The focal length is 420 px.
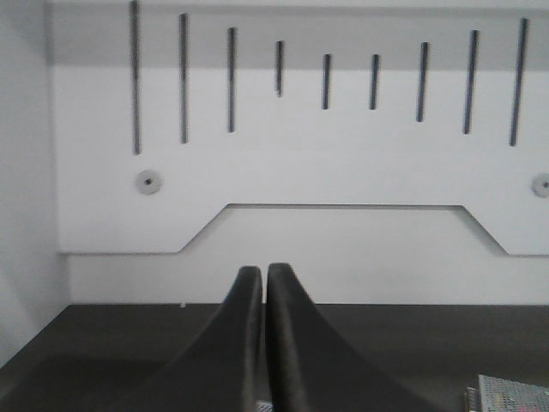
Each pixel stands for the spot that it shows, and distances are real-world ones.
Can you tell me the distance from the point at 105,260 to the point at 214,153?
35.7cm

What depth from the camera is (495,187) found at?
0.898 meters

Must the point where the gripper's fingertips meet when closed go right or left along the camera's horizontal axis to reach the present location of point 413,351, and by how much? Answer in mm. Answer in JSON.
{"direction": "right", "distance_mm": 269}

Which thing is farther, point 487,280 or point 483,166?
point 487,280

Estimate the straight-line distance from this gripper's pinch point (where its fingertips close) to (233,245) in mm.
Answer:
842

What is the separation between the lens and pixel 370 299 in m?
0.972

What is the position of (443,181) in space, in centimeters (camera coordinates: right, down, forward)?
(37.9, -1.4, 89.7)

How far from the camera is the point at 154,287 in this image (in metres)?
0.976

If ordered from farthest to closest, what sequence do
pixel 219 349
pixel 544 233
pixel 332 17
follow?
pixel 544 233
pixel 332 17
pixel 219 349

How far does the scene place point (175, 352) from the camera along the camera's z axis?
0.747 meters

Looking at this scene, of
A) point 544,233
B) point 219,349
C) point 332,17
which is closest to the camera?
point 219,349

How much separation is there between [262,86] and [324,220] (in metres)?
0.320

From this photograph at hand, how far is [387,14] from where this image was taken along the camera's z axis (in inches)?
33.12

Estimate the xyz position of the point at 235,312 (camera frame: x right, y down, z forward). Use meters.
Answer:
(-0.006, 0.026, 0.089)

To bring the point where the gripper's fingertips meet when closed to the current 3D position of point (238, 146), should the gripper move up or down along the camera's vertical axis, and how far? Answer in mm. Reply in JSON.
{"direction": "up", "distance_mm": 118}

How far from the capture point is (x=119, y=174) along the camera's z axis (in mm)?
902

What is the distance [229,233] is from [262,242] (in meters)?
0.078

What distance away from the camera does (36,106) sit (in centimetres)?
80.5

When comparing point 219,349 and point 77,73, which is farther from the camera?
point 77,73

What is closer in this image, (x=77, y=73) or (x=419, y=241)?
(x=77, y=73)

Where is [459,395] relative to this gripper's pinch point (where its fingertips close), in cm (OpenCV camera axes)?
(29.6, 28.4, 52.5)

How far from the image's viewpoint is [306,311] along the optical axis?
0.091 meters

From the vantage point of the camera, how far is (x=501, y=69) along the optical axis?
0.854 m

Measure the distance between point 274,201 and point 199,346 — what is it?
83.7 centimetres

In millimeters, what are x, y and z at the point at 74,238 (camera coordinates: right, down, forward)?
(-412, 109, 930)

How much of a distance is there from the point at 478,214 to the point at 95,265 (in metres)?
0.851

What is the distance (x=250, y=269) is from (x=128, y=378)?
0.648 metres
